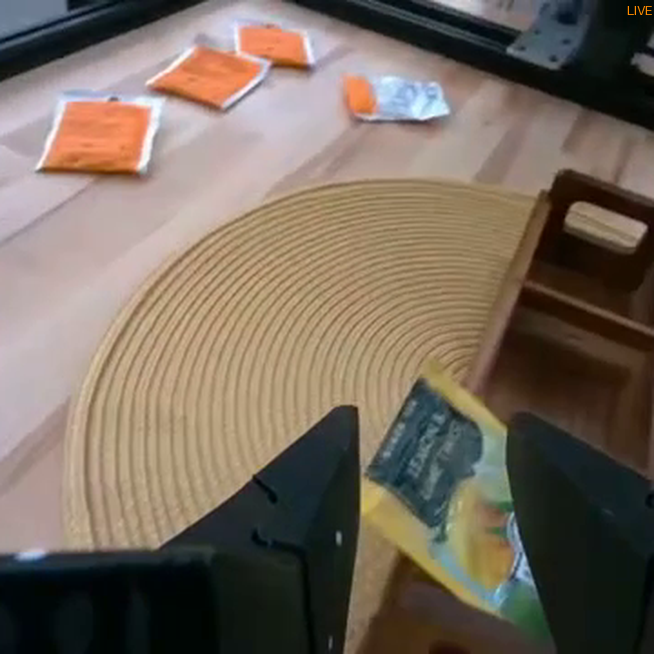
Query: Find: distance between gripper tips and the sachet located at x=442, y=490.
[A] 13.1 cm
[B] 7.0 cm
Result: B
